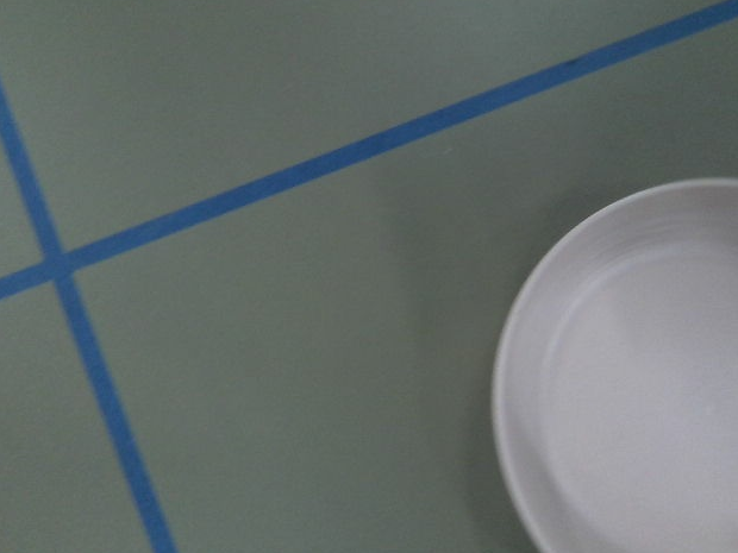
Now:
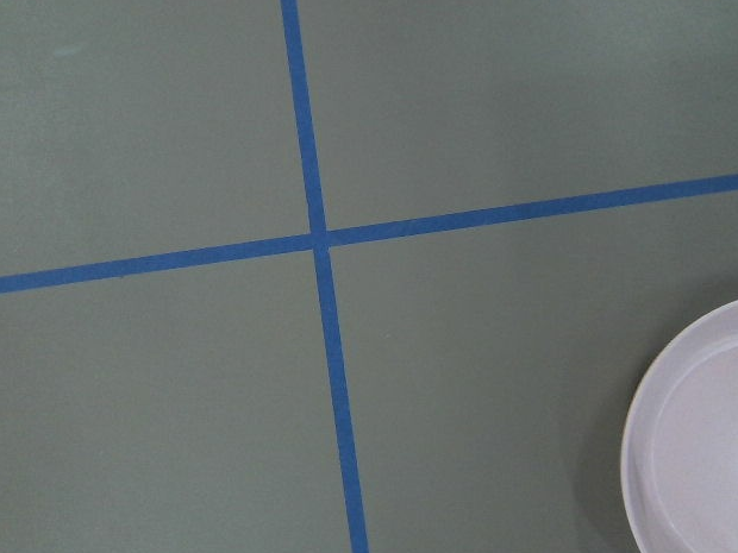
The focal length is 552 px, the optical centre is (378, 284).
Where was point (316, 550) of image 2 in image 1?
out of view
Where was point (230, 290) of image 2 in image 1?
out of view
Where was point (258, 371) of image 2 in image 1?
out of view
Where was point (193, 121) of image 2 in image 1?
out of view
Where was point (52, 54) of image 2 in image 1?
out of view
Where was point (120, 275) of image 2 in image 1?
out of view
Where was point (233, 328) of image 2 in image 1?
out of view
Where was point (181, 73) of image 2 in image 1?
out of view
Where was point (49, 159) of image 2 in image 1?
out of view
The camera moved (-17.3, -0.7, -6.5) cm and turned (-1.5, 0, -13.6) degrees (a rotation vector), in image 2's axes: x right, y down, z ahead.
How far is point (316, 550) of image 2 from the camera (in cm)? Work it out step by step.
Match in image 1: out of view, so can't triangulate
Depth ≈ 33.0 cm
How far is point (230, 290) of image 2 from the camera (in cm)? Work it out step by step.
Match in image 1: out of view, so can't triangulate
Depth ≈ 34.0 cm
